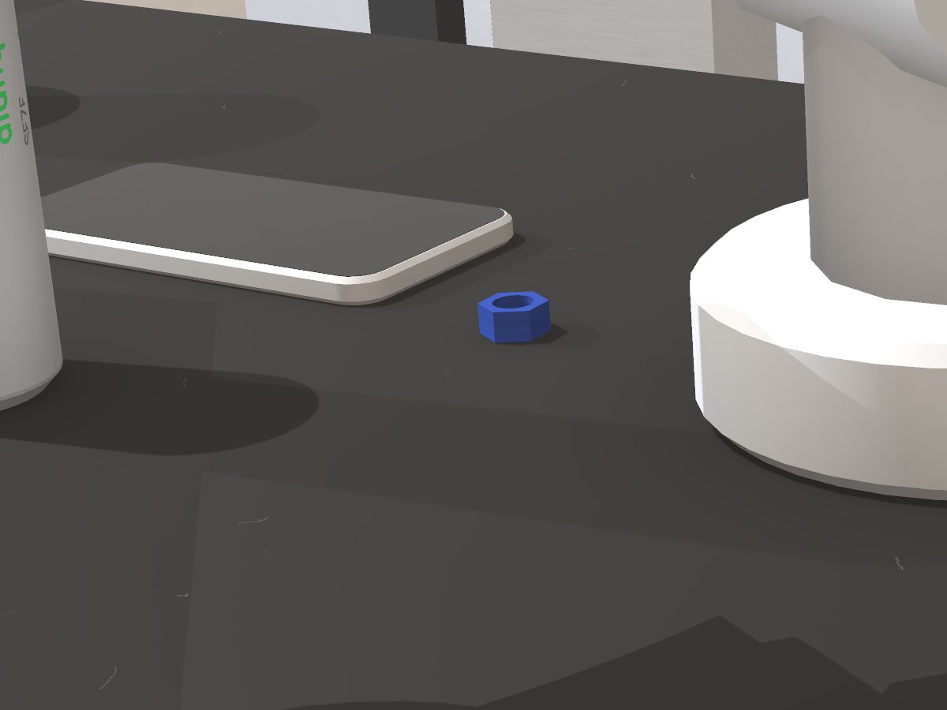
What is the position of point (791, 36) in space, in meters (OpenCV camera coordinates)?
(0.498, -0.499, 4.059)

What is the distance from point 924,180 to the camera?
0.551 m

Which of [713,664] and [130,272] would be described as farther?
[130,272]

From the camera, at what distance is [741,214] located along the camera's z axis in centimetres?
75.8

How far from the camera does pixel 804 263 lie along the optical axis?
0.593 meters

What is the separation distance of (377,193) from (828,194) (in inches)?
9.18

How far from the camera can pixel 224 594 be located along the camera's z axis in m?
0.529

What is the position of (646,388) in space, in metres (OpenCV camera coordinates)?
(0.042, 0.008, 0.625)

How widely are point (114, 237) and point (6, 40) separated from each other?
0.137 m

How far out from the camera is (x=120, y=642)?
0.511 metres

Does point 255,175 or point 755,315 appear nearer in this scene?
point 755,315

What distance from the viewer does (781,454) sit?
0.562m

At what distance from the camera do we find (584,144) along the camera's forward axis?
0.847 meters

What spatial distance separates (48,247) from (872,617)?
1.151ft

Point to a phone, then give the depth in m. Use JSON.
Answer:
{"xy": [267, 232], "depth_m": 0.749}

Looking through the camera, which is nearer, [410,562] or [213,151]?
[410,562]

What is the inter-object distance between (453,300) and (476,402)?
0.081 metres

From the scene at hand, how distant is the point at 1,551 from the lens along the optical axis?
1.836 feet
